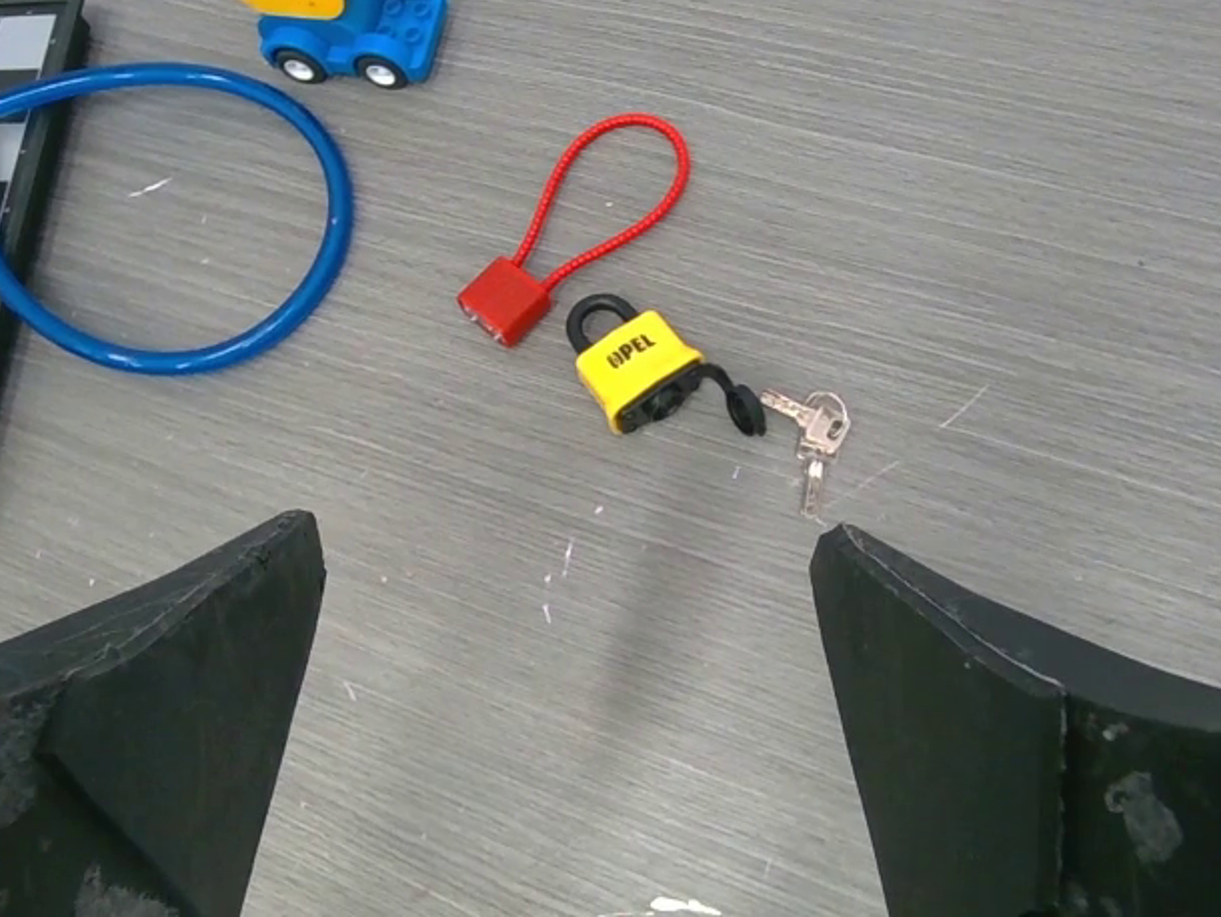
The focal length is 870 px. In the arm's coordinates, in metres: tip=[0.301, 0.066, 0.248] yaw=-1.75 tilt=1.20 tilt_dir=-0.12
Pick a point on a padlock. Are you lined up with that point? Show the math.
Padlock: pixel (639, 365)
Spot straight below the gripper: (656, 645)
Error right in the picture ≈ -0.003 m
Error up in the picture ≈ 0.116 m
Picture right, in the arm's axes = (cos(yaw), sin(yaw)) = (cos(-1.75), sin(-1.75)) = (-0.178, -0.984)
Picture up, in the arm's axes = (-sin(yaw), cos(yaw)) = (0.984, -0.178)
Move = error right × picture right + error up × picture up = -0.003 × (-0.178, -0.984) + 0.116 × (0.984, -0.178) = (0.115, -0.018) m
Goal = tip + move = (0.301, 0.066) + (0.115, -0.018) = (0.416, 0.048) m
Distance to move = √(0.115² + (-0.018)²) = 0.116 m
Lined up (within 0.02 m)? 0.116 ≥ 0.02, so no
